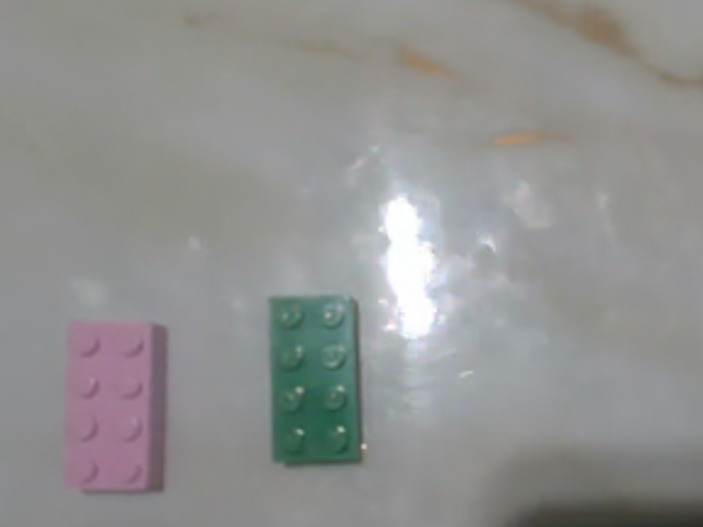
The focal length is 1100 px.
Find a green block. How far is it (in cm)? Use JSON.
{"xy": [316, 411], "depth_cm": 21.3}
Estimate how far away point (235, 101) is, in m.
0.222
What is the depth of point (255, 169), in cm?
22.2
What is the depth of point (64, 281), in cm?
22.0
